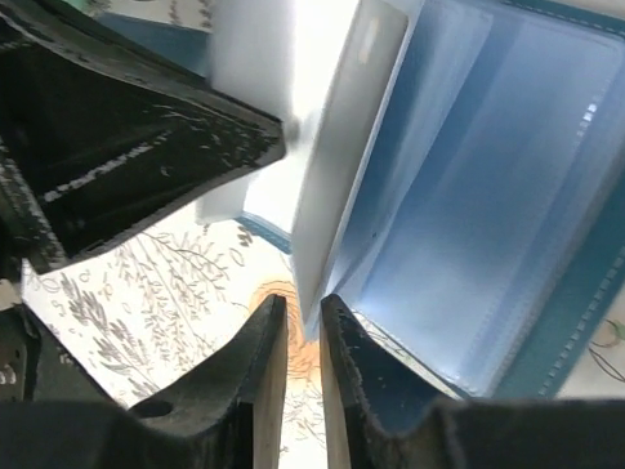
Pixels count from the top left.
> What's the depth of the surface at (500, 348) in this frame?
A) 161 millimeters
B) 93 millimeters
A) 161 millimeters
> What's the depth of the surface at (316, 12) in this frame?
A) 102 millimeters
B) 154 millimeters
B) 154 millimeters
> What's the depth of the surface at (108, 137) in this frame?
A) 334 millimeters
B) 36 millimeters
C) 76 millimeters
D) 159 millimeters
D) 159 millimeters
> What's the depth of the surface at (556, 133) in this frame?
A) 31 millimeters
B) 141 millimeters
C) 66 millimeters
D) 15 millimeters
B) 141 millimeters
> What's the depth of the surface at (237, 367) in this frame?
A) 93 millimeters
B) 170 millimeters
A) 93 millimeters
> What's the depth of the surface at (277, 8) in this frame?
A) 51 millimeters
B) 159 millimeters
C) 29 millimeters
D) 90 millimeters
B) 159 millimeters
